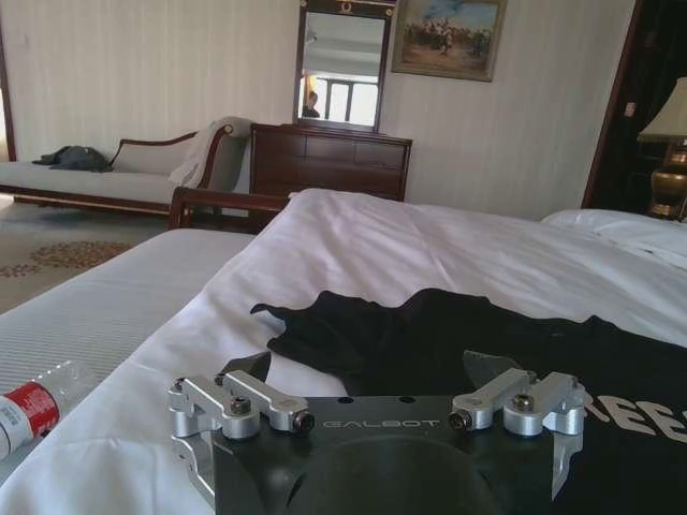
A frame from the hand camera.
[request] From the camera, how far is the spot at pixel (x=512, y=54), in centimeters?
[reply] 330.3 cm
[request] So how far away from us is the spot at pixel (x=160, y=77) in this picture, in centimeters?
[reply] 340.5 cm
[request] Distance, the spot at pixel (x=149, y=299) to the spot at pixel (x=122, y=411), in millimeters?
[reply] 702 mm
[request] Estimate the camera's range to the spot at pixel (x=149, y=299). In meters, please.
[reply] 0.950 m
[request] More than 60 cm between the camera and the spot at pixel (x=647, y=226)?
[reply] yes
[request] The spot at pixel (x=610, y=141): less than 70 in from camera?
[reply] no
